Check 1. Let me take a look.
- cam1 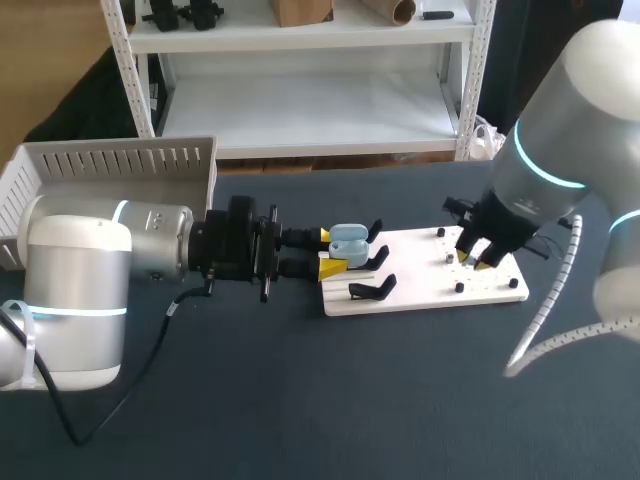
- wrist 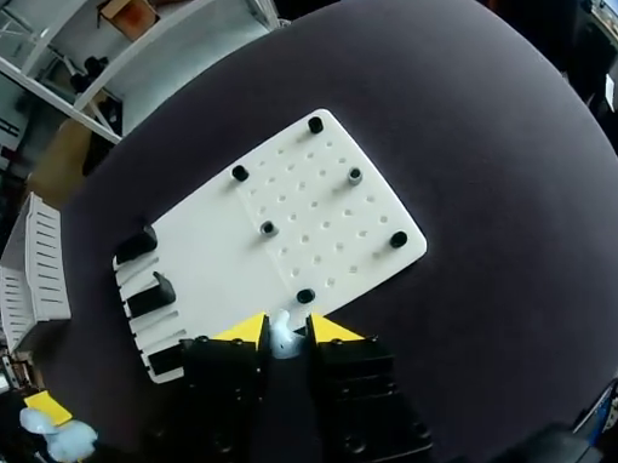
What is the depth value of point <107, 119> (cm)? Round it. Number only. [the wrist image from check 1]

117

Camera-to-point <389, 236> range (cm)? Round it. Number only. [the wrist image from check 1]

19

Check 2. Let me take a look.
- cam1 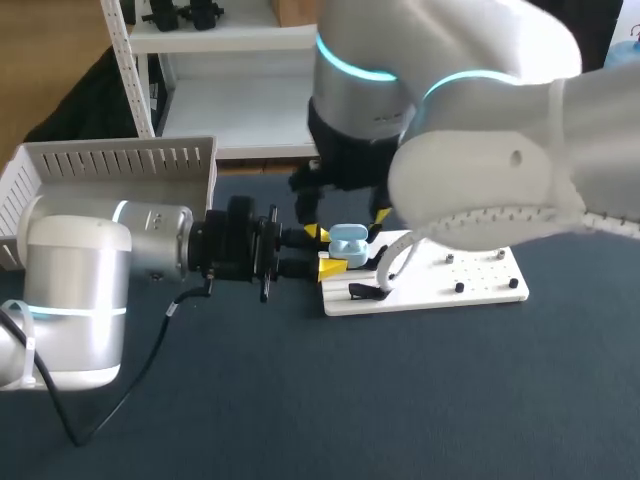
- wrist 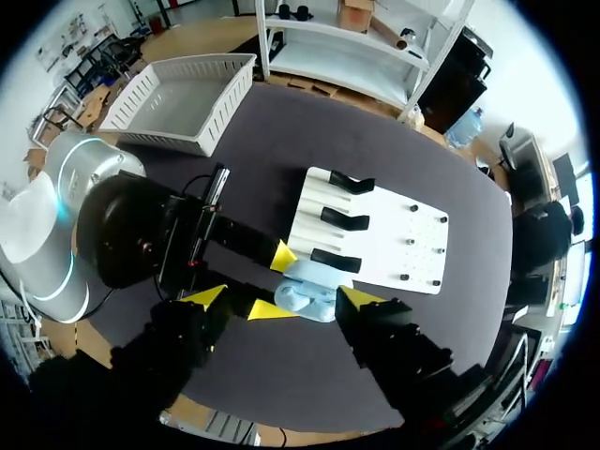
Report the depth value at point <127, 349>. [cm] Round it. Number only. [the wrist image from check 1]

22

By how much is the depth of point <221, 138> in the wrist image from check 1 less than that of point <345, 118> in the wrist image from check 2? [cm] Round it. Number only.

10

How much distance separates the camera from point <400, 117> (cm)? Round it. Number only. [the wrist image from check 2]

121

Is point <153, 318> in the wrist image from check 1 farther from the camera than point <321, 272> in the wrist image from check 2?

yes

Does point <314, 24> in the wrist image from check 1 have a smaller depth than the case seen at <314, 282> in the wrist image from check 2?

no

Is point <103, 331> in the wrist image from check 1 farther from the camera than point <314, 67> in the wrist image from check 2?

no

